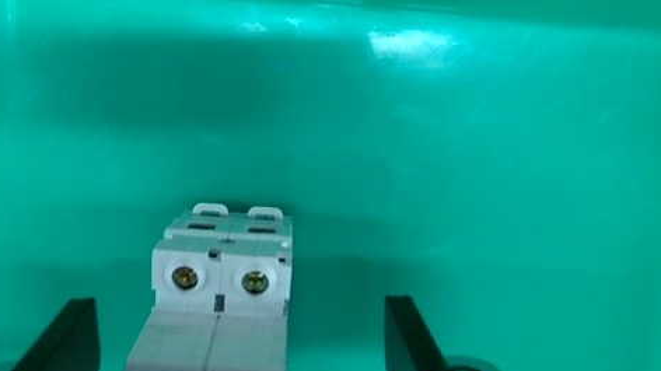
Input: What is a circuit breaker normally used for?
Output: It cuts off the electricity when a circuit is overloaded or has a fault.
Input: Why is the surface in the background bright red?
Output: The surface isn't red; it is green.
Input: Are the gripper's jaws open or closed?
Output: The jaws are open, with a wide gap between them.
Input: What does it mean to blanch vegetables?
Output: Boil them briefly, then cool them quickly.
Input: The breaker at x=219, y=338 closer than 0.017 meters to the fingertips?
Output: No
